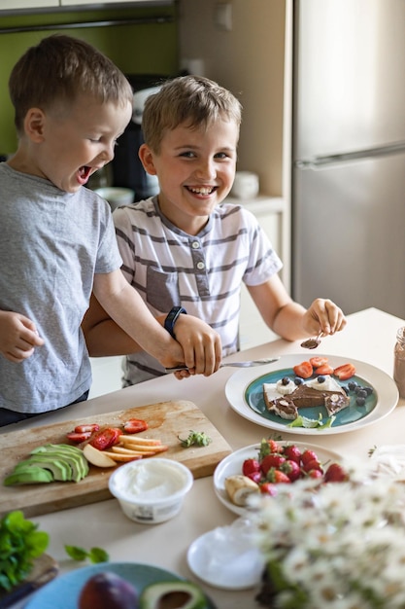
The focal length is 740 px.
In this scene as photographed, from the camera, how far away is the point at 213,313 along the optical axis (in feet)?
5.44

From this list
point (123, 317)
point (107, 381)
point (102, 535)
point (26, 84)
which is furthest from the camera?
point (107, 381)

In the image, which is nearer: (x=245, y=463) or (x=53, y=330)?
(x=245, y=463)

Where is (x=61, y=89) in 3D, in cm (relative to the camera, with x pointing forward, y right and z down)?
(114, -22, -33)

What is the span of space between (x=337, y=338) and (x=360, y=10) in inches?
59.0

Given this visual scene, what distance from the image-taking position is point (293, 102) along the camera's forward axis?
255cm

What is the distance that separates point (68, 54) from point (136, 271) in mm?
566

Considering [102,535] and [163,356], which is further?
[163,356]

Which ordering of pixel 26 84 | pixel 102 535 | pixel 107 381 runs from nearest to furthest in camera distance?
pixel 102 535 → pixel 26 84 → pixel 107 381

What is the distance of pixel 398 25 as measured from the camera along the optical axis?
106 inches

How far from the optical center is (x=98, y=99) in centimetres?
115

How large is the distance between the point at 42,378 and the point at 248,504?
0.49m

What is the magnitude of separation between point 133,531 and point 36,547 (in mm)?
145

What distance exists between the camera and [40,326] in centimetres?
127

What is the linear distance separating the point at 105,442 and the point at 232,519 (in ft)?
0.78

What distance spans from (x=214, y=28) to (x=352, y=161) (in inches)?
27.9

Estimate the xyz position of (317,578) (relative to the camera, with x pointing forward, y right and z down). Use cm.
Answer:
(68, 11, 25)

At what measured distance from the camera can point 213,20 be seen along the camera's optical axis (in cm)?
275

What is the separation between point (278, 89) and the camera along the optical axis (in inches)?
100.0

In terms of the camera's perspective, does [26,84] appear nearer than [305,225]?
Yes

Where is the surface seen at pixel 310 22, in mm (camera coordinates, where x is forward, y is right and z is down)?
(2459, 356, -930)

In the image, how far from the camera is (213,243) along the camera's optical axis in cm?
165

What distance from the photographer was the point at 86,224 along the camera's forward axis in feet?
4.26
